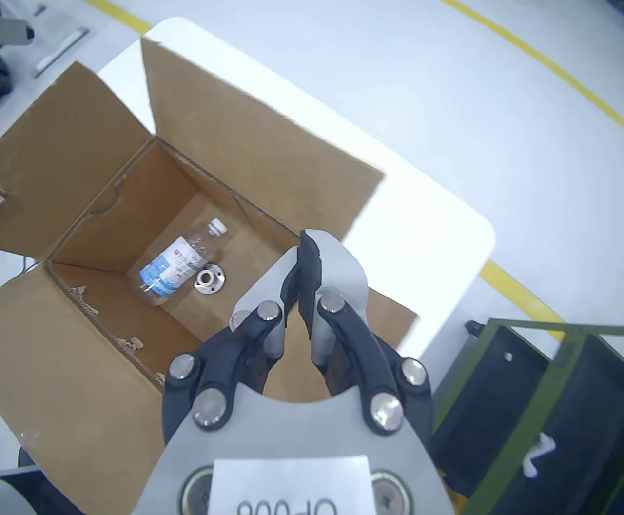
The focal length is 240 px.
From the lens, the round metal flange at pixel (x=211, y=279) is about 419 millimetres away.
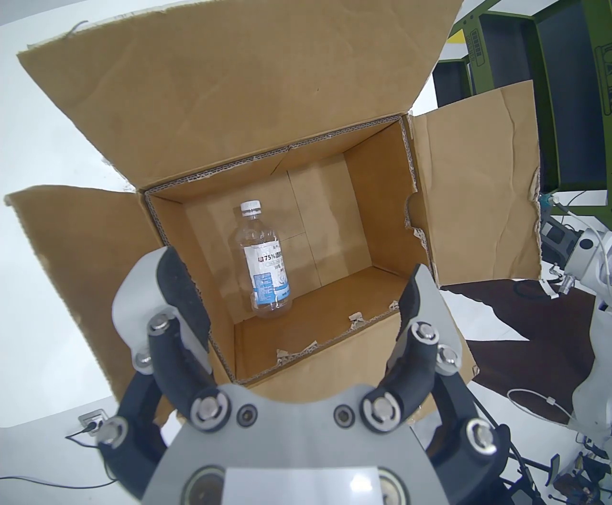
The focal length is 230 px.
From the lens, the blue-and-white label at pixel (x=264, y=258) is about 339 millimetres away.
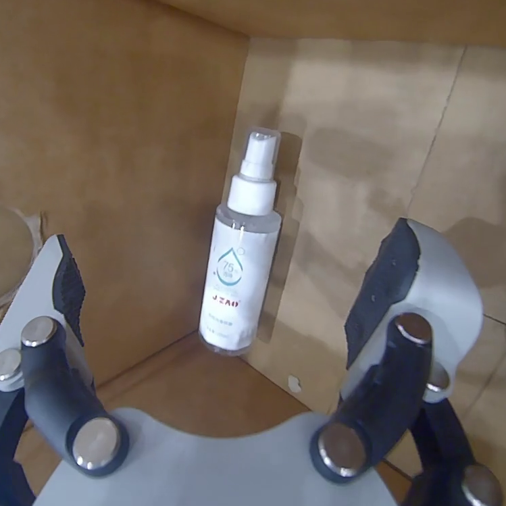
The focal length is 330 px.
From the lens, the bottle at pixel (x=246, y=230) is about 177 millimetres away.
